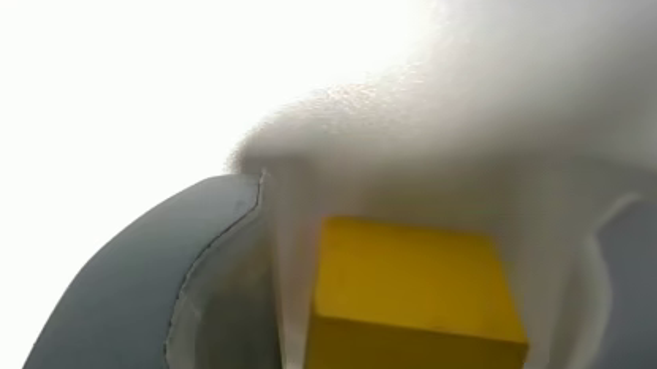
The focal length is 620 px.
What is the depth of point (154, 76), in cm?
13.8
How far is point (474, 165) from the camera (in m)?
0.137
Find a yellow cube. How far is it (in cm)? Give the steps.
Pixel: (417, 342)
Edges: (311, 318), (526, 345)
Apparent span = sqrt((526 - 311)^2 + (345 - 318)^2) = 217 px
Real span ≈ 4.0 cm
Depth = focal length * real span / apparent span = 620 * 4.0 / 217 = 11.4 cm
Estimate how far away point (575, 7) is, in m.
0.119
